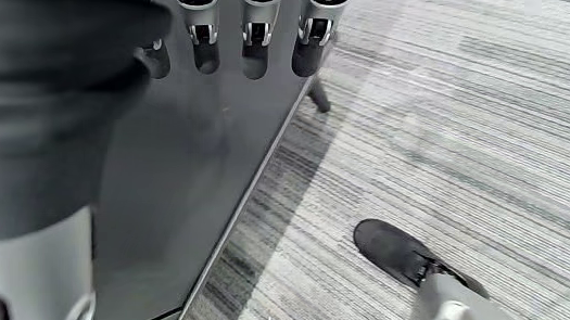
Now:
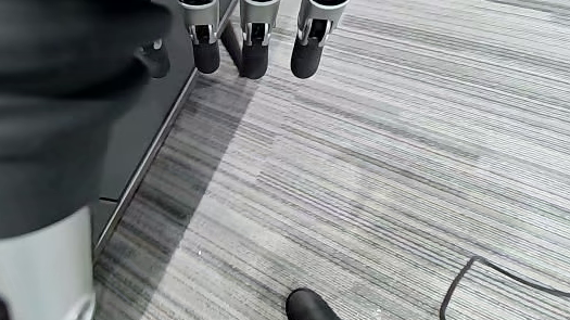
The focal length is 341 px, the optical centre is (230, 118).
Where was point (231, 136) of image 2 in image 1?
[307, 184]
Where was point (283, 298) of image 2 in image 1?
out of view
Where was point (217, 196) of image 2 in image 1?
[290, 257]
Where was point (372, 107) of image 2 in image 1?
[499, 172]
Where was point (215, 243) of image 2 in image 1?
[287, 311]
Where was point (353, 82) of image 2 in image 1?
[472, 134]
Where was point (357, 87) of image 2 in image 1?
[478, 141]
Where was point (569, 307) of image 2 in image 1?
out of view
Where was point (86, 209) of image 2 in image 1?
on the gripper
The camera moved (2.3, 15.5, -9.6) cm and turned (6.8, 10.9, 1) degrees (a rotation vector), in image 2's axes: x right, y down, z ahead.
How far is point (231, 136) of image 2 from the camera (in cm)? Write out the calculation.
Same point in image 1: (307, 184)
Lens distortion: small
Corrected for the turn = (307, 184) rotated by (-6.8, -10.9, -1) degrees = (244, 224)
Disparity in y = 224 - 136 = 88 px
Pixels from centre = 224 - 118 = 106 px
Depth = (focal length · move down - pixels from centre · move ahead) / disparity = (341 · 15.5 - 106 · (-9.6)) / 88 = (5285.5 - (-1017.6)) / 88 = 6303.1 / 88 = 71.6 cm
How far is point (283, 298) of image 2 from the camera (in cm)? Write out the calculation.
Same point in image 1: out of view, so can't triangulate
Depth ≈ 56.8 cm
